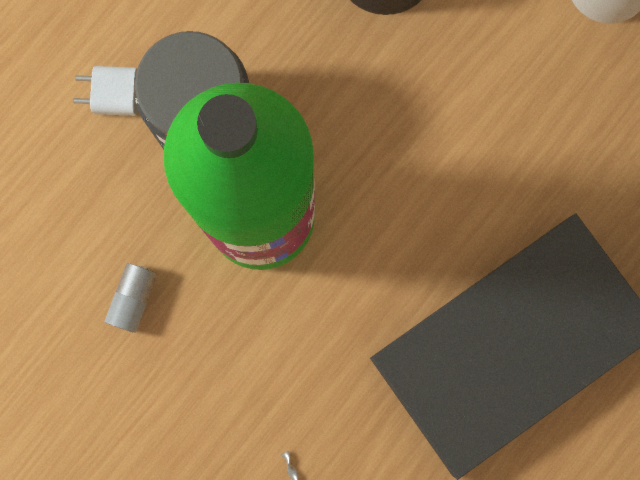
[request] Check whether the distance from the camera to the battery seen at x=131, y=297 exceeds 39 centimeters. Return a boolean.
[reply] true
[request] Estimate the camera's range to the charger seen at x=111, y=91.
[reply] I'd say 81.1 centimeters.
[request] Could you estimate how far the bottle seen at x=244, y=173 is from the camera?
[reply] About 54.4 centimeters from the camera.
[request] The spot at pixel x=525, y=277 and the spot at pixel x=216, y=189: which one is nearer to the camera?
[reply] The spot at pixel x=216, y=189 is nearer.
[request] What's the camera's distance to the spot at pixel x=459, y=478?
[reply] Roughly 76.2 centimeters.
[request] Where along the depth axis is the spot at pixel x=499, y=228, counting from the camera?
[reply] I'd estimate 82.0 centimeters.
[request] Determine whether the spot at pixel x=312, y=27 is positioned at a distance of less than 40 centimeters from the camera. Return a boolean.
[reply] false
